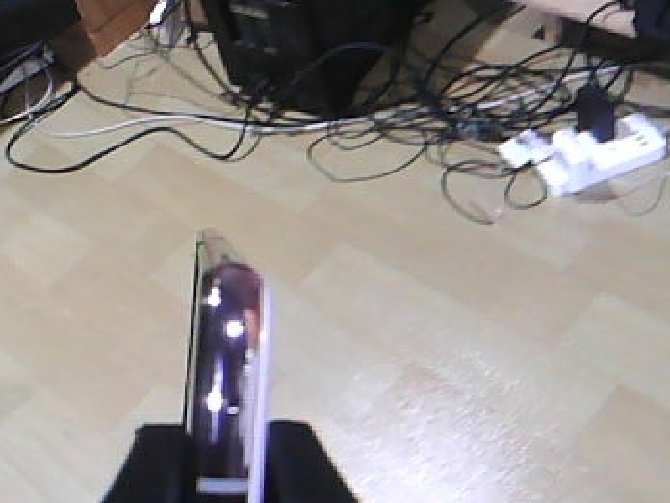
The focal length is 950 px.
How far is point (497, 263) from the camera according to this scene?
148.7 cm

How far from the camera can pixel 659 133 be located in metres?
1.542

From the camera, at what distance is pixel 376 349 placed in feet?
4.675

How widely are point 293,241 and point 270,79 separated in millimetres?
362

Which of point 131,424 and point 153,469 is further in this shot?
point 131,424

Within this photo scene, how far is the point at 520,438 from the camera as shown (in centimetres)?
129.1

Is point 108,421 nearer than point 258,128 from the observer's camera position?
Yes

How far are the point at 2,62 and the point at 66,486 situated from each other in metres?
1.056

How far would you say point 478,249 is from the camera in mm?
1511

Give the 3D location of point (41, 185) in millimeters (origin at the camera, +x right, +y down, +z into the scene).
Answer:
(-579, -130, 1836)

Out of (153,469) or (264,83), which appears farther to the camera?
(264,83)

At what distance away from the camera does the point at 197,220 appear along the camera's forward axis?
1687mm

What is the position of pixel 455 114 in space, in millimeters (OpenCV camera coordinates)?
(209, -239, 1707)

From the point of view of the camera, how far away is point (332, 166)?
1701 millimetres

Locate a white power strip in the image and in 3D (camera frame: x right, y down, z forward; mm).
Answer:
(590, 153), at (385, -149, 1512)

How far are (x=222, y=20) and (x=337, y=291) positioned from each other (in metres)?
0.578

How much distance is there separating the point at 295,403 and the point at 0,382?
1.688 feet

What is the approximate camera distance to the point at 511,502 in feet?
4.057
